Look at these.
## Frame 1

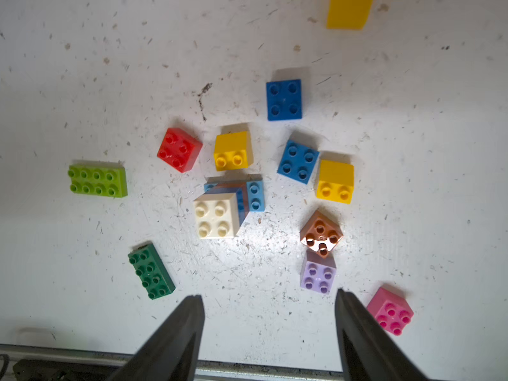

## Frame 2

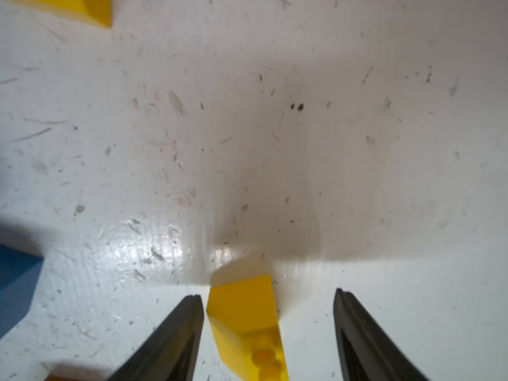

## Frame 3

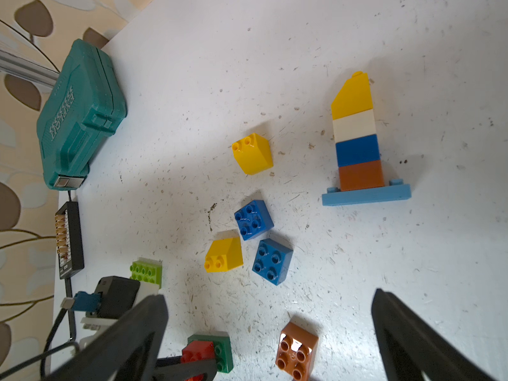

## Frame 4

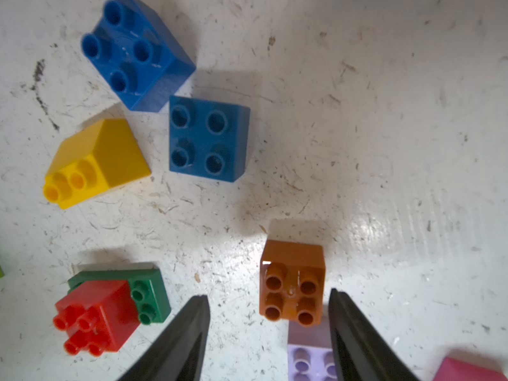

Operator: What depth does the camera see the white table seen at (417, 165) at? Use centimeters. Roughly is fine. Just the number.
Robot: 10
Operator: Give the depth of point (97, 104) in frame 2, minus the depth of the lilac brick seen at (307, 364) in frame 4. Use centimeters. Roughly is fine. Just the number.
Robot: -3
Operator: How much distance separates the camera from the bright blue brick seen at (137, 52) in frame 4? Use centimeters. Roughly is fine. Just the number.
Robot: 9
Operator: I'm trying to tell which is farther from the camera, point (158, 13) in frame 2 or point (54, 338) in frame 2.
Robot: point (54, 338) in frame 2
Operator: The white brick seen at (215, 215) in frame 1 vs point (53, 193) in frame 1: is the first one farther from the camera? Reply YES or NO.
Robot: NO
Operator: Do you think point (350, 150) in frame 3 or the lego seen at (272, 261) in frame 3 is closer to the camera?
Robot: point (350, 150) in frame 3
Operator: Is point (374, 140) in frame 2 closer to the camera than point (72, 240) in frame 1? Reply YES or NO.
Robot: YES
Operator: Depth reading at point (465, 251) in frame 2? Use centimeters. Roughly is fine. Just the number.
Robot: 12
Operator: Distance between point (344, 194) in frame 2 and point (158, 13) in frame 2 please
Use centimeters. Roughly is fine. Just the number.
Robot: 11
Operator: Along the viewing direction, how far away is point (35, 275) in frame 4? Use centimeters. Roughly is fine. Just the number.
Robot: 17
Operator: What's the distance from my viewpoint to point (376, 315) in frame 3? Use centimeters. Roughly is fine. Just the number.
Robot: 9
